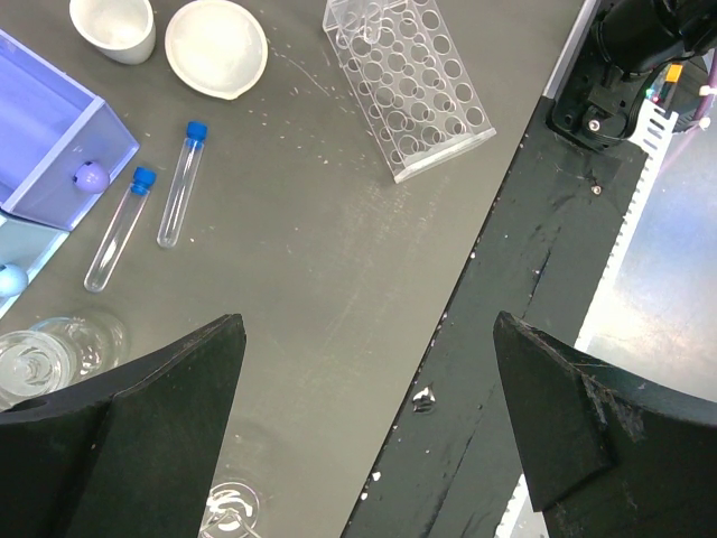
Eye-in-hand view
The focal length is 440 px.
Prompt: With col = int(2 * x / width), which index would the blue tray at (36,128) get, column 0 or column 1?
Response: column 0

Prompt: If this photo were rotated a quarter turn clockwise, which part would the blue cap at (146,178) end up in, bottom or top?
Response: top

